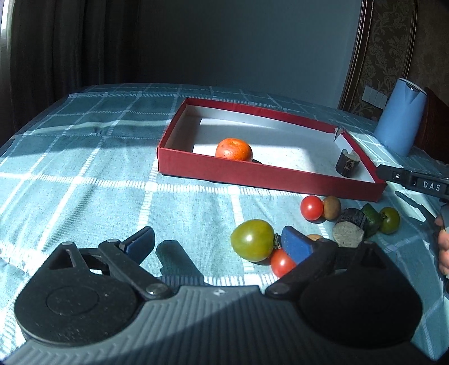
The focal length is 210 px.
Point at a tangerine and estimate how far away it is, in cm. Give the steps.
Position in the image: (234, 148)
Edge pixels: (216, 147), (252, 151)
Size in the image = √((252 - 216)² + (151 - 147)²) = 36 px
Actual size ≈ 4.1 cm
Depth = focal length × actual size / size in the image = 210 × 4.1 / 36 = 23.9 cm
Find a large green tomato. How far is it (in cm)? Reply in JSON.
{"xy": [252, 239], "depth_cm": 15.0}
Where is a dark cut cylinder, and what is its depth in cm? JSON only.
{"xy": [347, 167], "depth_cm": 27.9}
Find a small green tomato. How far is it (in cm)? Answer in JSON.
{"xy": [389, 219], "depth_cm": 18.9}
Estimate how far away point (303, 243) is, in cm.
10.6
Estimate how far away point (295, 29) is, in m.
0.850
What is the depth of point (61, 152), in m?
0.234
